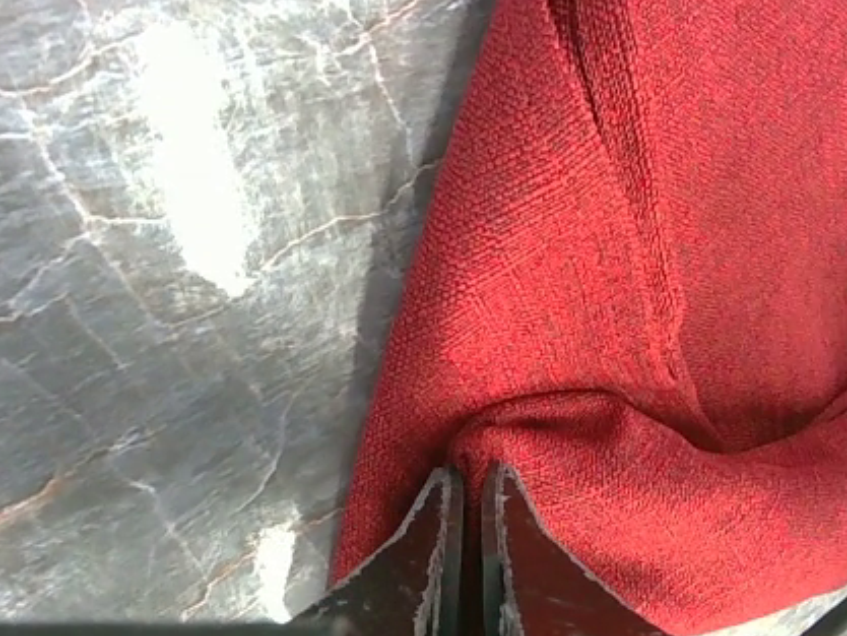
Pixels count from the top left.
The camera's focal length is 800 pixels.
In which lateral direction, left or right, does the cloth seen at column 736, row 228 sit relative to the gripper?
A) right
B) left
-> A
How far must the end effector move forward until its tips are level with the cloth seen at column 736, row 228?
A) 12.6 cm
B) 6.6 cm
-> B
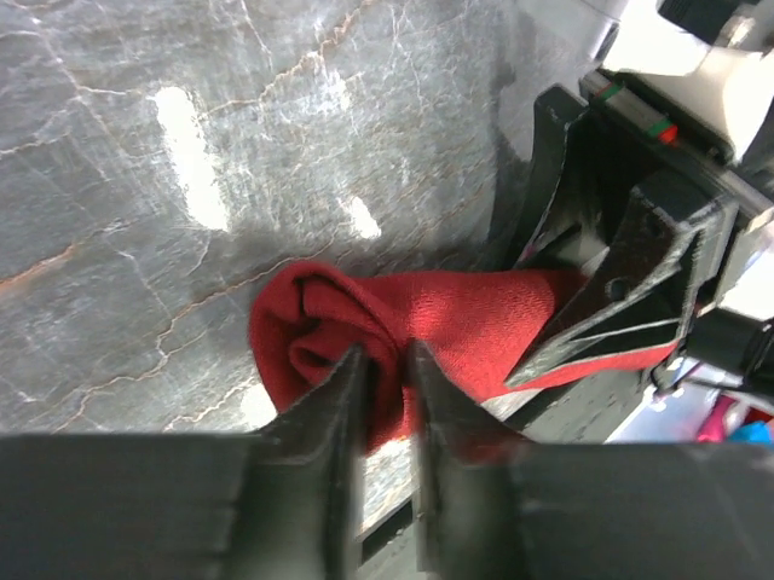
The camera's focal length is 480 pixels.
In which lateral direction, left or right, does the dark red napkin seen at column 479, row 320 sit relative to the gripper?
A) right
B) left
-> A
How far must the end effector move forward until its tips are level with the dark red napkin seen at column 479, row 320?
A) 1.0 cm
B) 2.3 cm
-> B
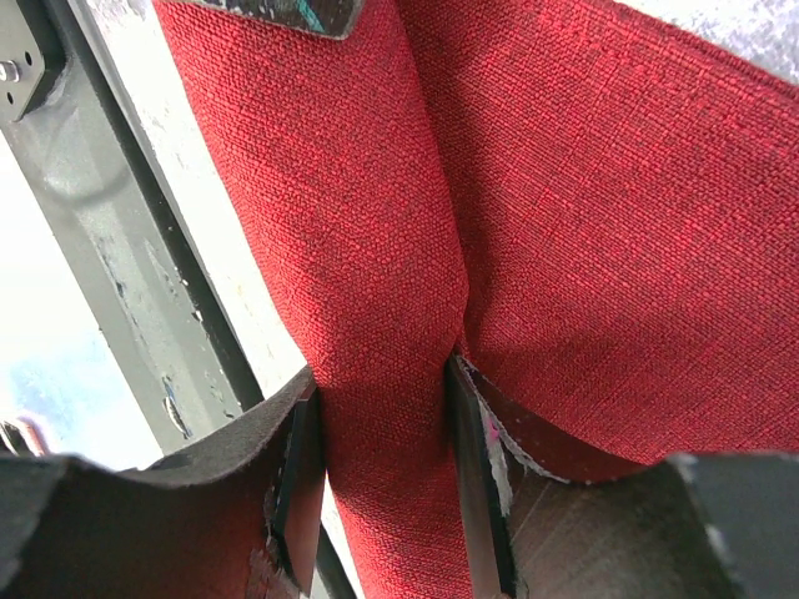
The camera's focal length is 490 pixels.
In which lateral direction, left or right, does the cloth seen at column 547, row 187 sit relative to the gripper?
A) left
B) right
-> B
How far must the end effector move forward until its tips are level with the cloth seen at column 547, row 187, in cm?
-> 1.5 cm
